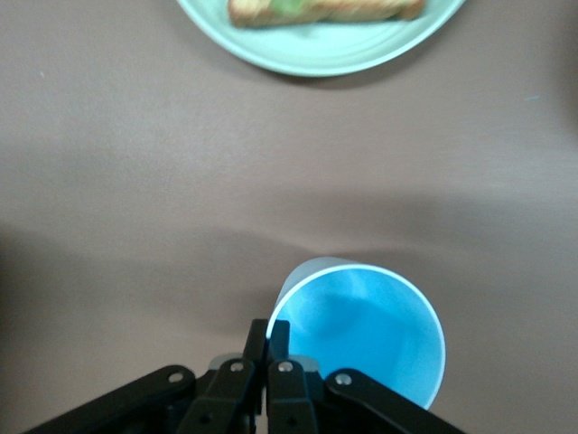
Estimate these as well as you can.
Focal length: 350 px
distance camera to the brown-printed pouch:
Not in frame.
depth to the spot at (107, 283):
0.254 m.
